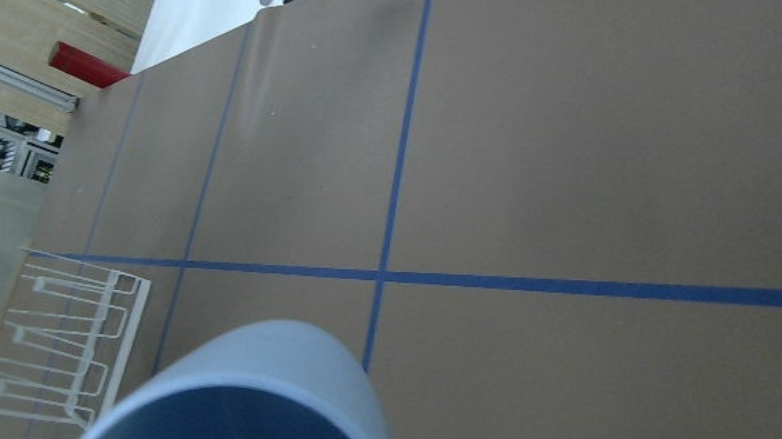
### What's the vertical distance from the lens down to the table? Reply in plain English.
The lens's height over the table is 428 millimetres.

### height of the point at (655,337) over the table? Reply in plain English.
Relative to the table, the height of the point at (655,337) is 0 millimetres.

